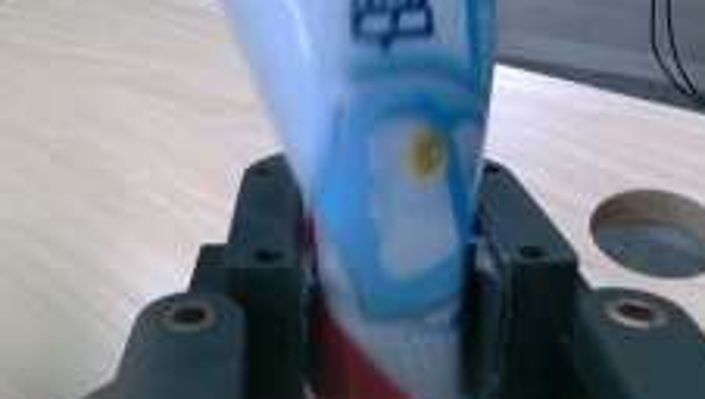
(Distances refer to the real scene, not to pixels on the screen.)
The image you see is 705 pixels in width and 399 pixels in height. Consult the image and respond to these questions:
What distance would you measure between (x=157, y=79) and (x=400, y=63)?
37.4 cm

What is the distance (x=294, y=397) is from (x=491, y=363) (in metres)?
0.024

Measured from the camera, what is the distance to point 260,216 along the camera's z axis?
3.46 inches

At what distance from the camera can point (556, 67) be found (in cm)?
149.7

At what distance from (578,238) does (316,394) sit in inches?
8.31

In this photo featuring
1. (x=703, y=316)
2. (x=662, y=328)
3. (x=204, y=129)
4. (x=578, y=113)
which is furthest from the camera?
(x=204, y=129)

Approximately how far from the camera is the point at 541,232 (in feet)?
0.275

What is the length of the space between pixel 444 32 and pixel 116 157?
31.9 cm

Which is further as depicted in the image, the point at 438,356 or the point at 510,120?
the point at 510,120

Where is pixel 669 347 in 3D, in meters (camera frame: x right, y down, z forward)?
(0.031, 0.014, 0.068)

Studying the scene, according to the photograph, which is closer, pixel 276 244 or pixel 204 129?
pixel 276 244

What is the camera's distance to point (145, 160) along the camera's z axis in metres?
0.357

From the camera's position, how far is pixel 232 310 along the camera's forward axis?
7.2 cm

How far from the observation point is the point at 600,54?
1.439m

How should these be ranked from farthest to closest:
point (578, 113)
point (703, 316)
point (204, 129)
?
point (204, 129)
point (578, 113)
point (703, 316)

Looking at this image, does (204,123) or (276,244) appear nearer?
(276,244)

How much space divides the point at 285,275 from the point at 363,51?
2.7 centimetres

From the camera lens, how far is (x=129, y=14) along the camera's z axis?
50.1 centimetres

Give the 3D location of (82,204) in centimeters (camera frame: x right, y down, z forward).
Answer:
(-13.8, 0.2, 33.8)

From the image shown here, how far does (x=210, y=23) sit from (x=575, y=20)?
1138 millimetres

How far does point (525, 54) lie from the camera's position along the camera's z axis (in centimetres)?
153.9

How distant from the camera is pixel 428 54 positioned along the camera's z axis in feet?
0.254

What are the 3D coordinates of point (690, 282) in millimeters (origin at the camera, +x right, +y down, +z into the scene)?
(122, 30, 254)
